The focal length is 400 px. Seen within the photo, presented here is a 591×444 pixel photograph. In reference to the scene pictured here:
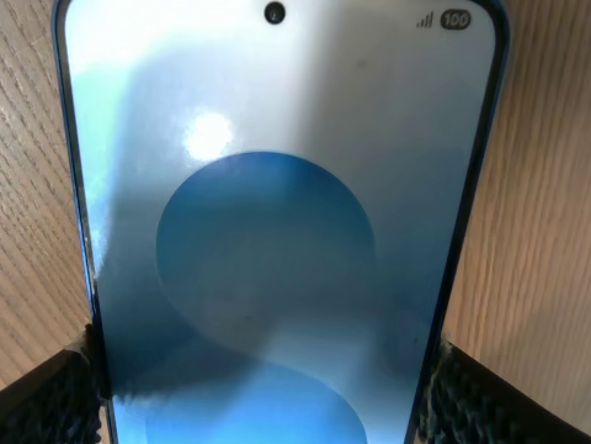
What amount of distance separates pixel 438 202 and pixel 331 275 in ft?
0.080

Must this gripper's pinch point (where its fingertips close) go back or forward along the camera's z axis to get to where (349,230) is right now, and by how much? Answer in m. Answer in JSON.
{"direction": "back", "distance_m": 0.018}

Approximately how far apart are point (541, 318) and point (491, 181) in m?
0.139

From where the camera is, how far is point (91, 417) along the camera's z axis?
83mm

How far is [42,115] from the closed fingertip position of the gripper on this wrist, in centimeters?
11.1

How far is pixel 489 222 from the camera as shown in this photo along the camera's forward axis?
218mm

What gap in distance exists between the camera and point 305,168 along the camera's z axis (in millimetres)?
72

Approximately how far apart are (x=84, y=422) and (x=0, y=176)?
0.335ft

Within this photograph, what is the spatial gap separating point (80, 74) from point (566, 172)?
8.99 inches

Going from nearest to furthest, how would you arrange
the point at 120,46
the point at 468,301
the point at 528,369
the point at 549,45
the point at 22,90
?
1. the point at 120,46
2. the point at 22,90
3. the point at 549,45
4. the point at 468,301
5. the point at 528,369

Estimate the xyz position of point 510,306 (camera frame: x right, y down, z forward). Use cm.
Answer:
(13.7, 5.4, 26.6)

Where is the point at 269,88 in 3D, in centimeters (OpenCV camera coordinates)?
(-0.5, -2.2, 6.7)

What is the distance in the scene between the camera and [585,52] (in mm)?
177

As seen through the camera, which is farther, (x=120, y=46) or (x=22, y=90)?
(x=22, y=90)

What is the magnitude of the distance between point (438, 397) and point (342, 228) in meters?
0.043

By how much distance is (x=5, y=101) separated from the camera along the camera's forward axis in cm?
12.5

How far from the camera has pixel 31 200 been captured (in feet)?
0.473

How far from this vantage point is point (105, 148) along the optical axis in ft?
0.234

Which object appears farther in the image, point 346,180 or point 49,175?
point 49,175

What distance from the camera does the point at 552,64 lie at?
17.6cm

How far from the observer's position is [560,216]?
23.0 cm

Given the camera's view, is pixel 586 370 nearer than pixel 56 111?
No

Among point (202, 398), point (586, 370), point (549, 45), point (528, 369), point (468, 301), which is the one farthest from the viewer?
point (586, 370)

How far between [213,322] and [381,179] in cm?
4.5

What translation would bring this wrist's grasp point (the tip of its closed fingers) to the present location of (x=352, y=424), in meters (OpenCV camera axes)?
(0.021, 0.014, 0.001)

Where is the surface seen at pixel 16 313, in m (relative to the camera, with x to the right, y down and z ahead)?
(-0.124, 0.041, 0.168)

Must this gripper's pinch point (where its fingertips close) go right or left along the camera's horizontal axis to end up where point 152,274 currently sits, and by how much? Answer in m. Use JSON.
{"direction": "left", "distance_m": 0.022}
